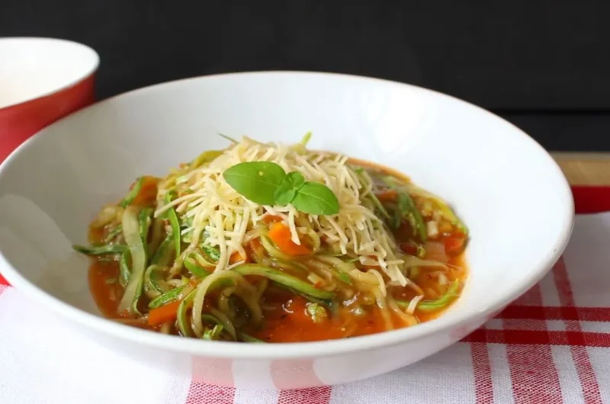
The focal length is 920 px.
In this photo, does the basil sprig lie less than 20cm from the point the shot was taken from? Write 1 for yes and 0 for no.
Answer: 0
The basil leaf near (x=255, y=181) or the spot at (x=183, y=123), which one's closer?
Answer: the basil leaf near (x=255, y=181)
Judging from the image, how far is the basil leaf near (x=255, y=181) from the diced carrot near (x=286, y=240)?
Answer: 2.7cm
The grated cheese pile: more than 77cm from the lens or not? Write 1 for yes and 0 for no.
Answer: 0
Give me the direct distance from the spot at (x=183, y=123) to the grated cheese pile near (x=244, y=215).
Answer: 10.4cm
